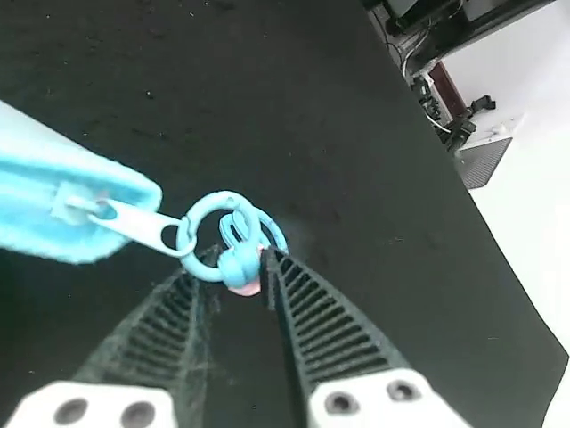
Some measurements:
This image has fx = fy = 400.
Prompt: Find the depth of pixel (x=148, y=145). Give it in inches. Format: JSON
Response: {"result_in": 11.9}

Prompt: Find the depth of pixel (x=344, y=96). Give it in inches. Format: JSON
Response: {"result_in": 16.5}

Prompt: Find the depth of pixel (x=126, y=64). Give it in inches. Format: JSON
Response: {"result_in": 12.0}

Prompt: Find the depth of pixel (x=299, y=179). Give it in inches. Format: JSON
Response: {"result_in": 14.6}

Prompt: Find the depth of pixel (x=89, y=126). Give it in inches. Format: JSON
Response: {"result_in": 11.1}

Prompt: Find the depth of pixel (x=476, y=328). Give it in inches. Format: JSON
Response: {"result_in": 18.2}

